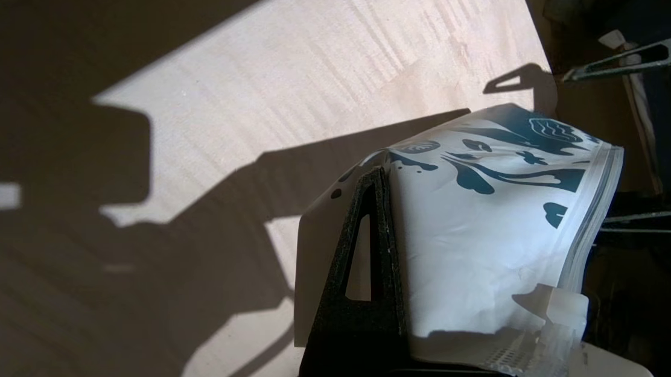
What's the range from the camera to pixel 166,227?
about 0.211 m
Is pixel 180,175 nearer to the point the photo was taken from than pixel 358,112?
yes
How far would I have to move to get from pixel 235,247 to pixel 378,67 in a straight line?
about 0.148 m
How far does the camera sit from pixel 235,247?
about 0.229 m
What's the depth of pixel 70,262 in this frame?
about 0.193 m
please estimate depth for pixel 378,67
about 0.263 m
Quick one: depth of pixel 6,92?
about 0.178 m
What's the distance between pixel 358,112 and pixel 6,92?
about 0.179 m
